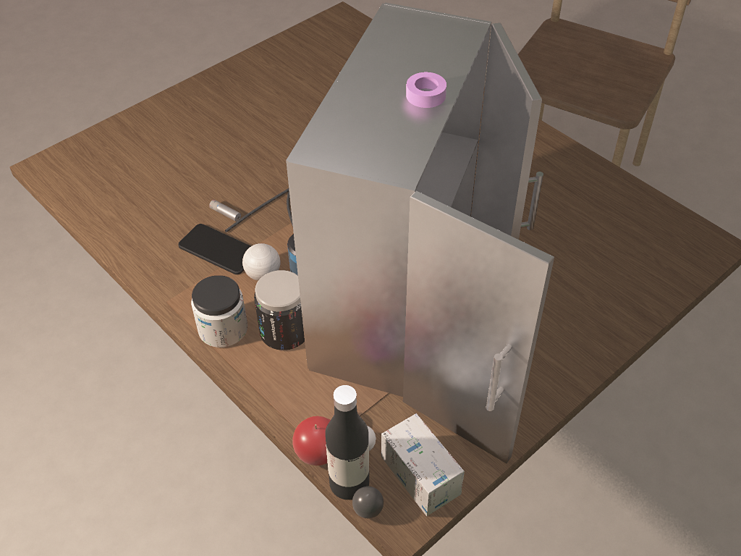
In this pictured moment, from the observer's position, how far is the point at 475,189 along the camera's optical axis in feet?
5.17

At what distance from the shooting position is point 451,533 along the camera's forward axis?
223.1 centimetres

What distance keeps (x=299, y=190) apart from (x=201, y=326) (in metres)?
0.41

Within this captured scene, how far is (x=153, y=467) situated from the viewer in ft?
7.75

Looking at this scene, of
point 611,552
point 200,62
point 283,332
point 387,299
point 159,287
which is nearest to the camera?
point 387,299

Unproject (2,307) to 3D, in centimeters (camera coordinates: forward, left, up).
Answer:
(273.1, 112.7, -9.0)

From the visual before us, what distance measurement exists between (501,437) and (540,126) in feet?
2.68

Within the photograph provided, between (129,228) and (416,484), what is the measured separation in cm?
77.5

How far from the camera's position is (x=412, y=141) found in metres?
1.16

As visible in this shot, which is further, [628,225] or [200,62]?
[200,62]

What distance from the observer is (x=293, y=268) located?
1.51 meters

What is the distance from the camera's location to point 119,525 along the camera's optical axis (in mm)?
2252

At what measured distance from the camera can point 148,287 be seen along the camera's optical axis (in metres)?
1.60

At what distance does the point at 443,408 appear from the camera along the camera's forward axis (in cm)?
135.8

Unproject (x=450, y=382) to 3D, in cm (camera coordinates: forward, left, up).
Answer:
(130.0, -11.6, -15.2)

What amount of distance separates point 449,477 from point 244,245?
619 mm

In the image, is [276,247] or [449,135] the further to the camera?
[276,247]
